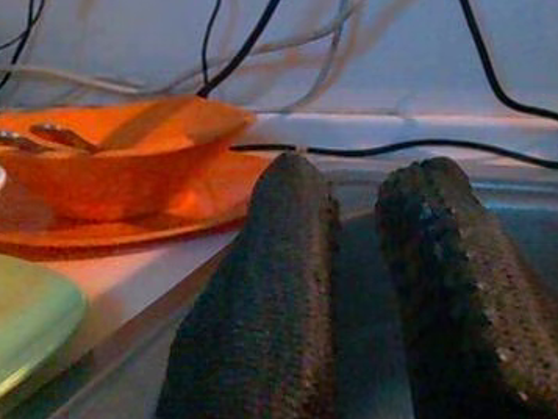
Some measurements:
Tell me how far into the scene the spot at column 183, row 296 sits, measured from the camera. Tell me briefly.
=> About 33.4 cm from the camera.
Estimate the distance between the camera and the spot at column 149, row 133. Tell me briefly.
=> Somewhere near 52.1 cm.
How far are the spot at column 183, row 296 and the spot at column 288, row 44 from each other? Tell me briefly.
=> Estimated: 25.7 cm.
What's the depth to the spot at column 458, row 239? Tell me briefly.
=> Approximately 7.2 cm.
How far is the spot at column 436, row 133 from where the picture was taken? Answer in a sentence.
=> The depth is 53.9 cm.
